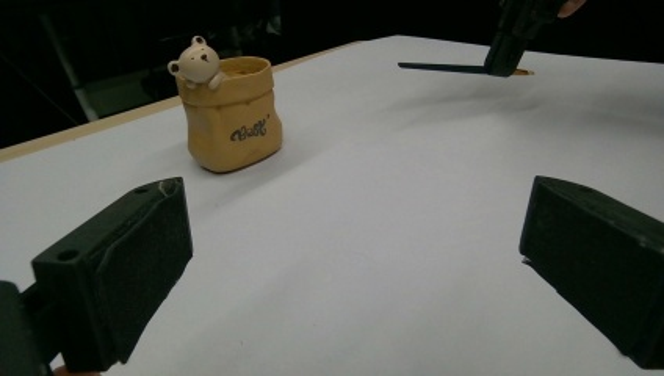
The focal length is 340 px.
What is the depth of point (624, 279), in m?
0.067
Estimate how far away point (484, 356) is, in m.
0.151
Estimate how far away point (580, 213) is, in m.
0.076
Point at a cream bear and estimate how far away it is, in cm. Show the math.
Location: (196, 61)
Edge pixels: (187, 81), (214, 52)
Size in the image = √((214 - 187)² + (81 - 52)²) = 40 px
Actual size ≈ 2.8 cm
Distance = focal length · actual size / size in the image = 340 · 2.8 / 40 = 23.8 cm
